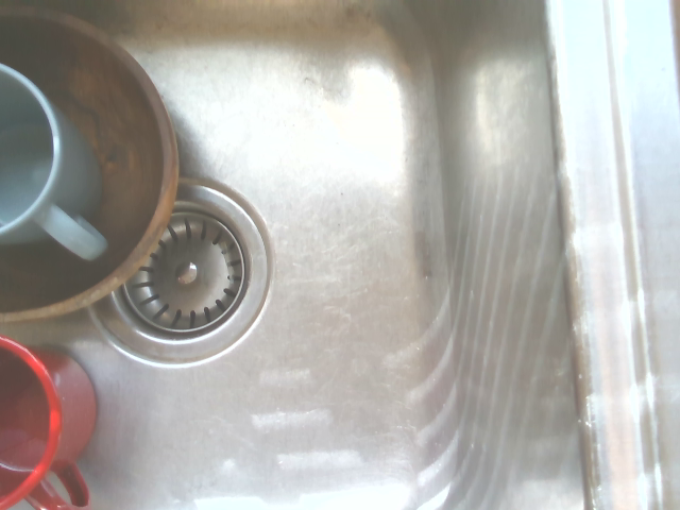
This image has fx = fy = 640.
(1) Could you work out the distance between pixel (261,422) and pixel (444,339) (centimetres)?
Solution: 11.9
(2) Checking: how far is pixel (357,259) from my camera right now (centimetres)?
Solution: 38.7
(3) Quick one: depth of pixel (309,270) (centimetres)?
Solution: 38.7
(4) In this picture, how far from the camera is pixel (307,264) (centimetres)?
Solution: 38.7
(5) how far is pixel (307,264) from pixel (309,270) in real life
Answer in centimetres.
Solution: 0.4
